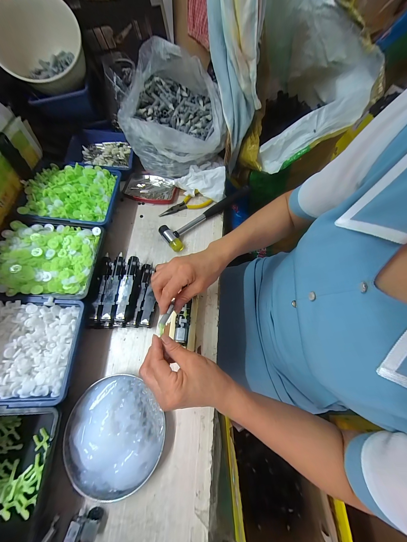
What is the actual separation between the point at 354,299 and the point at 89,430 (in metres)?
0.38

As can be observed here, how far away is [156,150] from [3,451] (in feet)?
1.88

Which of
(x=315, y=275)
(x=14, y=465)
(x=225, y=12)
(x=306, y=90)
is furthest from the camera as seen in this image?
(x=306, y=90)

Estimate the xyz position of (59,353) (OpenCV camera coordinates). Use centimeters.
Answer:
(-21.6, 12.4, 28.1)

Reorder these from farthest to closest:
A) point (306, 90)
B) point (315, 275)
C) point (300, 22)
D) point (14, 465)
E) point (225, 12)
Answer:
point (306, 90) → point (300, 22) → point (225, 12) → point (14, 465) → point (315, 275)

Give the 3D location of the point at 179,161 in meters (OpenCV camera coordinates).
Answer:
(-0.052, -0.244, 0.416)

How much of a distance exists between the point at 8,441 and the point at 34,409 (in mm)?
99

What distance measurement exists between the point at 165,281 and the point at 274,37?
681mm

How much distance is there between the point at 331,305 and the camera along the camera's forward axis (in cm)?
22.1

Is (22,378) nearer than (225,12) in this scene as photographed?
Yes

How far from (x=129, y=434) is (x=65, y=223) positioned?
0.37 meters

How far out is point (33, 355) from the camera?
27.5cm

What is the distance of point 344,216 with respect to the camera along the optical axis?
20.8cm

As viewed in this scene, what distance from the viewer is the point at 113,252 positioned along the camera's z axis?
1.343 feet

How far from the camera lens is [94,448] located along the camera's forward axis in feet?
0.84

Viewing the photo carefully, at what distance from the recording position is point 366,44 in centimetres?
34.3

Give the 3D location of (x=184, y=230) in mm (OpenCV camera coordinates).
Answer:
(-41, -88, 404)

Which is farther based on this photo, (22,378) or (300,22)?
(300,22)

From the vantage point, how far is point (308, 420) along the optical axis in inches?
9.43

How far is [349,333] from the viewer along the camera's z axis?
0.651 feet

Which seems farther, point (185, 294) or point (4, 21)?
point (4, 21)

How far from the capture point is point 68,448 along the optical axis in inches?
10.62

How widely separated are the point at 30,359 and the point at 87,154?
1.494 feet
